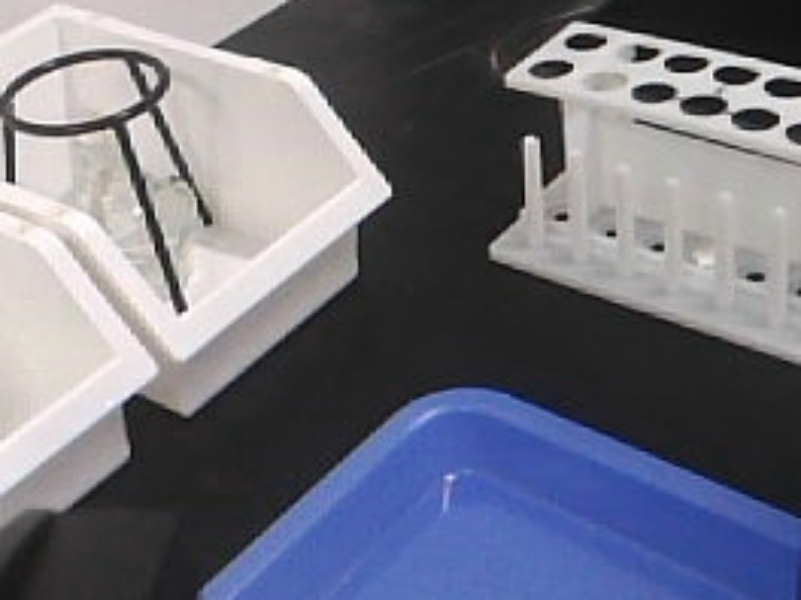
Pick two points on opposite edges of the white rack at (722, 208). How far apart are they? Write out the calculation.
Actual size ≈ 13.7 cm
Edge pixels: (692, 329), (759, 62)
Size in pixels = √((759 − 692)² + (329 − 62)²) = 275 px
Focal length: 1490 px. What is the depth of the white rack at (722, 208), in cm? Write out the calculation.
Depth = focal length × actual size / size in pixels = 1490 × 13.7 / 275 = 74.2 cm
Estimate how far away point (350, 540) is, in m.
0.612
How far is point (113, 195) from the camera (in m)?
0.723
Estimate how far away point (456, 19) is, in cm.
102.2
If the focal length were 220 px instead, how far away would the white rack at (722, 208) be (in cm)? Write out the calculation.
Depth = focal length × actual size / size in pixels = 220 × 13.7 / 275 = 11.0 cm
